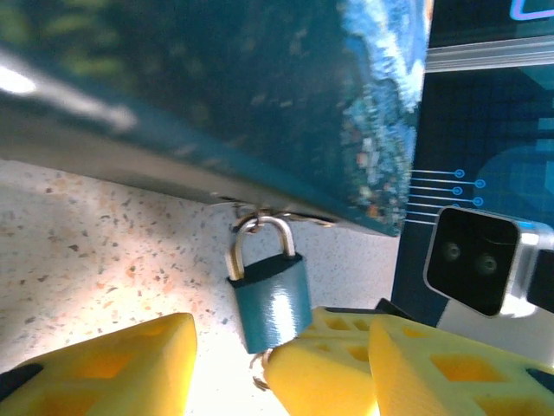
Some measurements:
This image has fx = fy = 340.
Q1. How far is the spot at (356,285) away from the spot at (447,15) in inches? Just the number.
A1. 22.4

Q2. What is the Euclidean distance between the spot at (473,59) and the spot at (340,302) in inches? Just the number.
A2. 25.4

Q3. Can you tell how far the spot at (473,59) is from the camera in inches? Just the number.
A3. 27.6

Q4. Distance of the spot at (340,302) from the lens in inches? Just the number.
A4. 13.6

